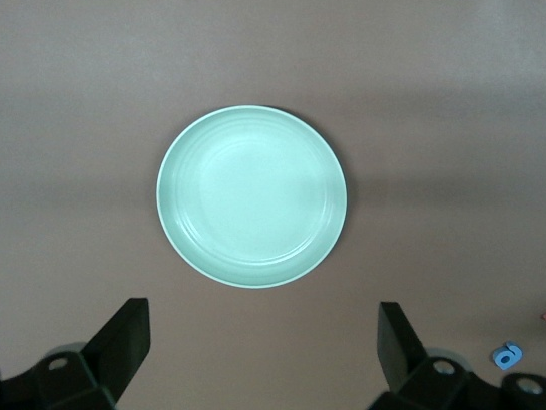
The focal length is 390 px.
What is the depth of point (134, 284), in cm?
46.2
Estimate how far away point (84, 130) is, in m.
0.419
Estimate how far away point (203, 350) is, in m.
0.483
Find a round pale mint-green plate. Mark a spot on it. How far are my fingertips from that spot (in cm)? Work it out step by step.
Where the fingertips would meet: at (264, 320), depth ≈ 16.4 cm
Round pale mint-green plate: at (250, 188), depth ≈ 42.5 cm
Forward = object depth − fingertip depth = 42.5 − 16.4 = 26.1 cm
Right of the fingertips ≈ -3.1 cm
Down from the fingertips ≈ -4.6 cm
Total distance = √(forward² + right² + down²) = √(26.1² + (-3.1)² + (-4.6)²) = 26.7 cm
